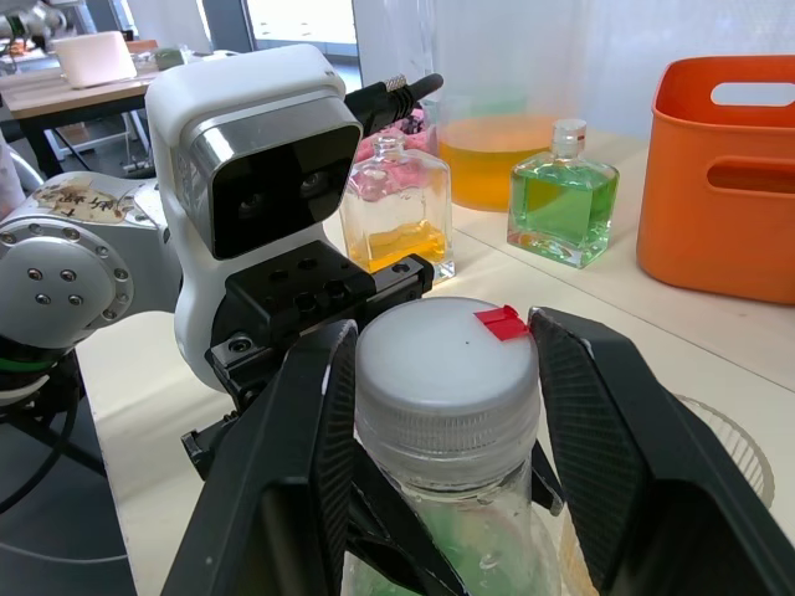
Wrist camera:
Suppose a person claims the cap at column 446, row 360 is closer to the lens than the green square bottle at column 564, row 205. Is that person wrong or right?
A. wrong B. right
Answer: B. right
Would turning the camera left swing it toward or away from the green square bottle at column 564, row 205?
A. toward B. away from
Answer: B. away from
